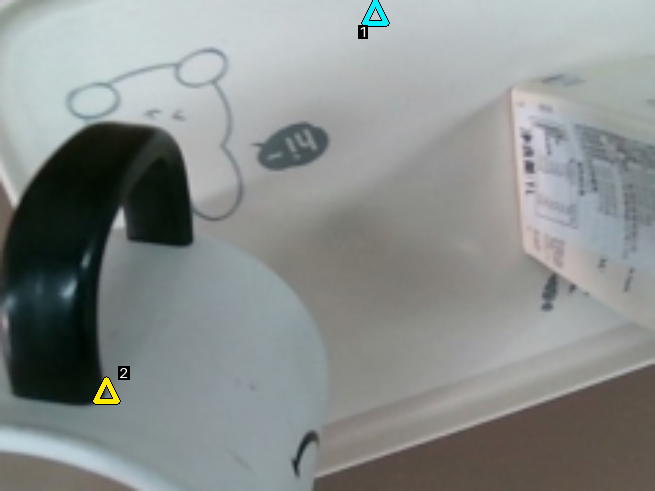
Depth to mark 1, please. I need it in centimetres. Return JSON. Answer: {"estimate_cm": 27.6}
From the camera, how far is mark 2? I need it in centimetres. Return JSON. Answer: {"estimate_cm": 11.8}
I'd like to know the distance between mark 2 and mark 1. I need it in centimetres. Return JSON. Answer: {"estimate_cm": 20.0}
